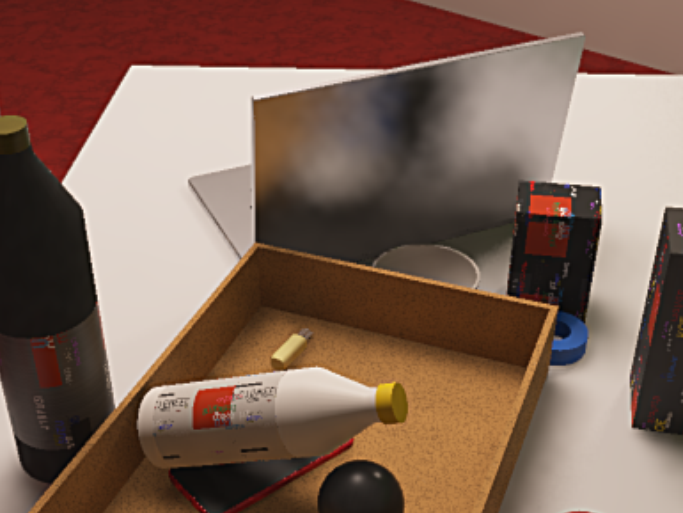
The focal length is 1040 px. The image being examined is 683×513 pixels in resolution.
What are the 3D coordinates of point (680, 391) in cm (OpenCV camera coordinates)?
(28.4, 11.3, 88.7)

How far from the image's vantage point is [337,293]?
1.019 meters

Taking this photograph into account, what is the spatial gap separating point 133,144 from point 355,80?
48.5cm

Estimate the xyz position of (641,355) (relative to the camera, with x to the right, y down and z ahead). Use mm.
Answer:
(259, 86, 914)

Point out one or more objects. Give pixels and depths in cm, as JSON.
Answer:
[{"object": "laptop", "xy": [396, 153], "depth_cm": 106.4}, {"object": "bottle", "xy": [261, 418], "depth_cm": 77.6}, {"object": "plug", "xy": [291, 350], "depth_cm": 98.1}, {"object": "box", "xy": [556, 244], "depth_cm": 99.7}]

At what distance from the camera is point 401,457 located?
88.2 cm

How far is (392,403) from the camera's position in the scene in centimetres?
75.4

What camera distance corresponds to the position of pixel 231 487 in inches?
33.03

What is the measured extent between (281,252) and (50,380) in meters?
0.298

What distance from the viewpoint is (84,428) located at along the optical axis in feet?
2.729

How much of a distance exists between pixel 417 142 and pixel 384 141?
0.133ft

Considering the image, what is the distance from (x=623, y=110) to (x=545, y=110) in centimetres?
38.0

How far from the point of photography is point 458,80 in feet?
3.411

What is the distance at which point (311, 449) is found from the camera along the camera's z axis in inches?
30.43

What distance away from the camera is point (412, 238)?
1.151m
